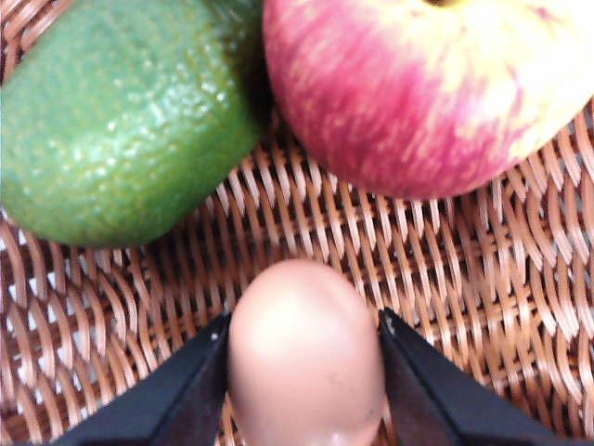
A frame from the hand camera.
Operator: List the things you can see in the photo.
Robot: I can see an avocado, an apple, an egg, a woven wicker surface and dark gripper fingers.
Operator: How much is the distance from the surface at (382, 231) to the basket seen at (445, 269)?
Robot: Approx. 24 millimetres
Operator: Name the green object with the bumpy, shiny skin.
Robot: An avocado
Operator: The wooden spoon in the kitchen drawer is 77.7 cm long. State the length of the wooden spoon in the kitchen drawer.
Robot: 77.7 cm
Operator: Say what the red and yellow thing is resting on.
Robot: It is resting on a brown woven wicker surface.
